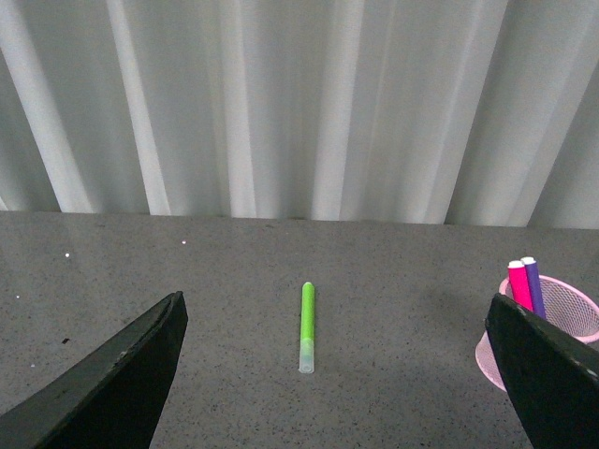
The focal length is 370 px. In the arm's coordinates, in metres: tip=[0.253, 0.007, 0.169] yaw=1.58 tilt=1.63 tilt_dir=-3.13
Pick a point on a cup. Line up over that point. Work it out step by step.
Cup: pixel (576, 319)
Spot straight below the gripper: below the image
Gap right in the image ≈ 0.278 m
Gap up in the image ≈ 0.212 m
Image right, in the arm's axes = (cos(yaw), sin(yaw)) = (cos(1.58), sin(1.58)) = (-0.009, 1.000)
Image up, in the arm's axes = (-sin(yaw), cos(yaw)) = (-1.000, -0.009)
Move = gap right × image right + gap up × image up = 0.278 × (-0.009, 1.000) + 0.212 × (-1.000, -0.009) = (-0.215, 0.276) m
Target = tip + move = (0.253, 0.007) + (-0.215, 0.276) = (0.038, 0.283) m
Distance to move = √((-0.215)² + 0.276²) = 0.350 m
Already lined up (within 0.02 m)? 0.350 ≥ 0.02, so no
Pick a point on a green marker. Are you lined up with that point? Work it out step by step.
Green marker: pixel (308, 313)
Spot straight below the gripper: below the image
Gap right in the image ≈ 0.010 m
Gap up in the image ≈ 0.282 m
Image right, in the arm's axes = (cos(yaw), sin(yaw)) = (cos(1.58), sin(1.58)) = (-0.009, 1.000)
Image up, in the arm's axes = (-sin(yaw), cos(yaw)) = (-1.000, -0.009)
Move = gap right × image right + gap up × image up = 0.010 × (-0.009, 1.000) + 0.282 × (-1.000, -0.009) = (-0.282, 0.007) m
Target = tip + move = (0.253, 0.007) + (-0.282, 0.007) = (-0.029, 0.014) m
Distance to move = √((-0.282)² + 0.007²) = 0.282 m
Lined up (within 0.02 m)? 0.282 ≥ 0.02, so no
